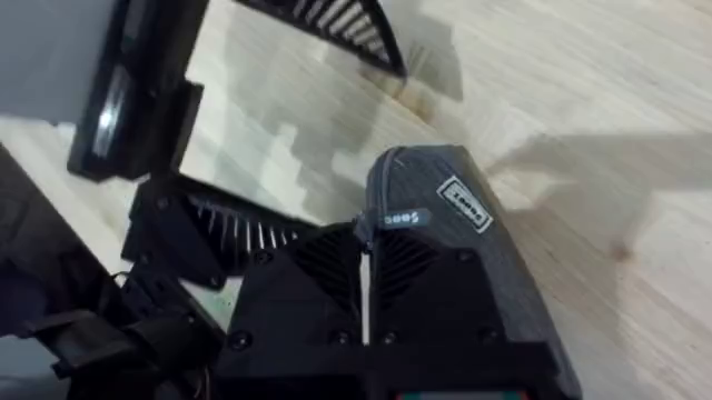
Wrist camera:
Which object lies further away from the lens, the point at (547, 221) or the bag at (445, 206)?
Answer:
The point at (547, 221)
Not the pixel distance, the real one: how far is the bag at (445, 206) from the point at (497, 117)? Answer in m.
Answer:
0.111 m
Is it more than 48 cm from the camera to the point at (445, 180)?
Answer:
No
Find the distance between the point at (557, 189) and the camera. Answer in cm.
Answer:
28.3 cm
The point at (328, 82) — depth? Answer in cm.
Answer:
35.2 cm
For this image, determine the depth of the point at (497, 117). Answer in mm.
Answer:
297 mm
